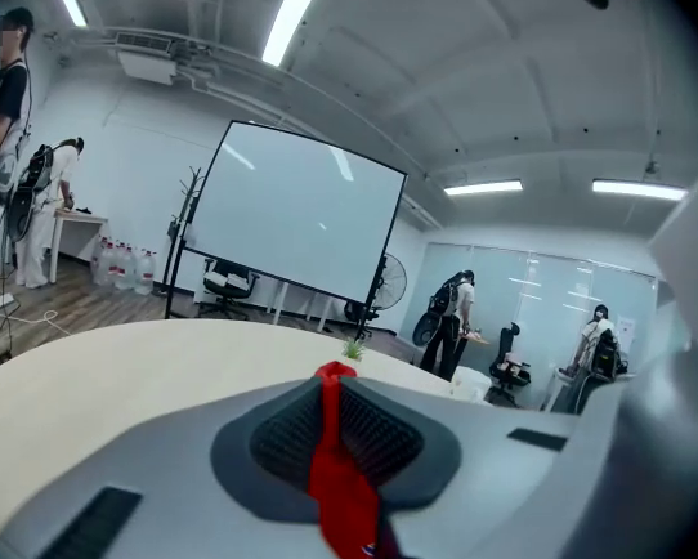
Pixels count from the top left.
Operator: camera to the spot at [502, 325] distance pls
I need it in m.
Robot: 2.80 metres.
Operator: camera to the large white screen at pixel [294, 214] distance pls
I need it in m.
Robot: 1.05 metres.
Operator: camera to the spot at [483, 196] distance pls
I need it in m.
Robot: 3.54 metres.
